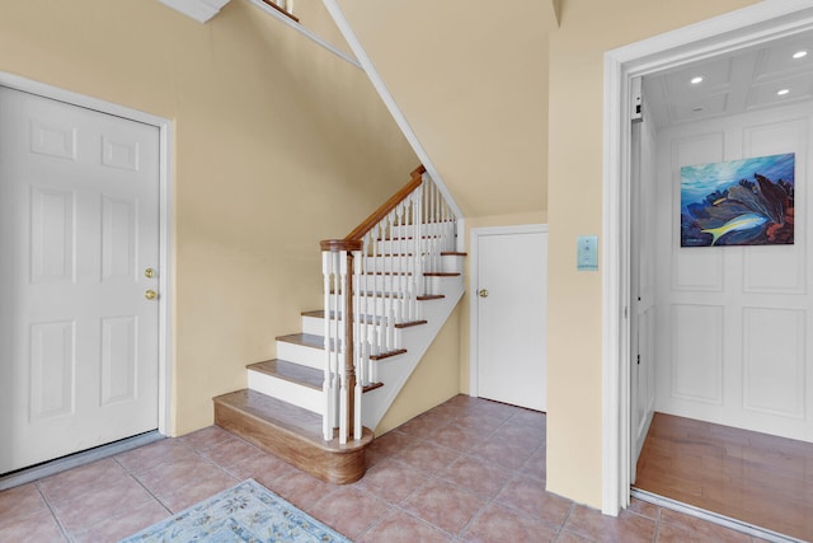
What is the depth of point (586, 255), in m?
1.793
